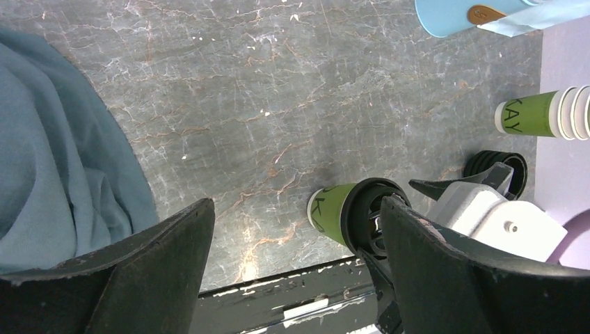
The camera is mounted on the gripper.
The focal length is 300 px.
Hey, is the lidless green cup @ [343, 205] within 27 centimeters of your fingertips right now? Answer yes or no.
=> Yes.
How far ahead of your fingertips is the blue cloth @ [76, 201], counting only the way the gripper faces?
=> The blue cloth @ [76, 201] is 4.2 centimeters ahead.
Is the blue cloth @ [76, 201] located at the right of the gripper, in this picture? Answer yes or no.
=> No.
